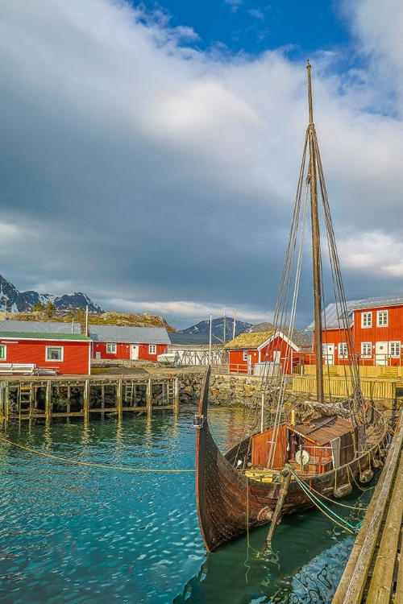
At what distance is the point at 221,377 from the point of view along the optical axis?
5094 centimetres

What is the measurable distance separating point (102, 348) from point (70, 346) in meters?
22.6

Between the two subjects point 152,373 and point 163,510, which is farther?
point 152,373

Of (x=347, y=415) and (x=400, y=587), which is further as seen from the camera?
(x=347, y=415)

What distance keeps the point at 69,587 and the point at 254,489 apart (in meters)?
5.54

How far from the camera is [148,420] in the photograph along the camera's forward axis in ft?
118

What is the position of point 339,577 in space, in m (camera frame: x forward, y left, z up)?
(11.58, -3.69, -7.36)

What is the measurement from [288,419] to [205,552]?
6360mm

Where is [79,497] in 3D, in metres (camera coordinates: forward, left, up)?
(17.31, 4.87, -7.79)

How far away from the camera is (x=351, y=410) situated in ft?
70.0

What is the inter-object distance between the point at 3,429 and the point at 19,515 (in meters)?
16.8

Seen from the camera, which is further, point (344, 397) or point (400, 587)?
point (344, 397)

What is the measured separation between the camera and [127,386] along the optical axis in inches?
1655

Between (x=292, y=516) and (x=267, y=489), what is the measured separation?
8.16 ft

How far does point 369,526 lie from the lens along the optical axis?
30.6ft

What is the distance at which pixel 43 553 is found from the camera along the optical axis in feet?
41.6

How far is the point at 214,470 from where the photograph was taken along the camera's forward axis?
11.8 metres

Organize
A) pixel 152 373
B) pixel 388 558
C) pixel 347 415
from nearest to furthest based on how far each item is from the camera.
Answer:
1. pixel 388 558
2. pixel 347 415
3. pixel 152 373

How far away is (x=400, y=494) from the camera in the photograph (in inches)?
450

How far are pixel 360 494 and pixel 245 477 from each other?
812 cm

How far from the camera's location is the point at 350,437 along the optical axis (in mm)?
19125

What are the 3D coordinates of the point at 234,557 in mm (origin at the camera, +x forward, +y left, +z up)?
(12242, -943, -7214)

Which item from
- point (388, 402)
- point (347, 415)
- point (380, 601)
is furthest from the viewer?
point (388, 402)
